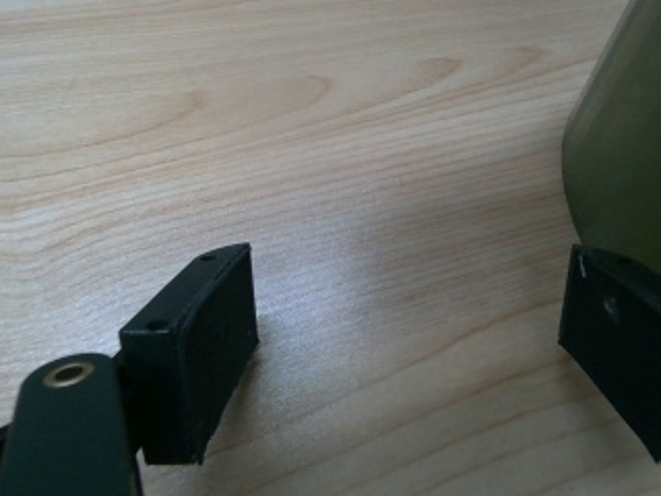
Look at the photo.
> 30 cm — is pixel (451, 379) closer than that to the camera? True or false?
True.
> Work out which of pixel (467, 56) and pixel (457, 166) is closer to the camera. Tell me briefly.
Pixel (457, 166) is closest.
> I want to know how far pixel (540, 19) is from the camera. Tell me briefly.
The depth is 18.0 cm.
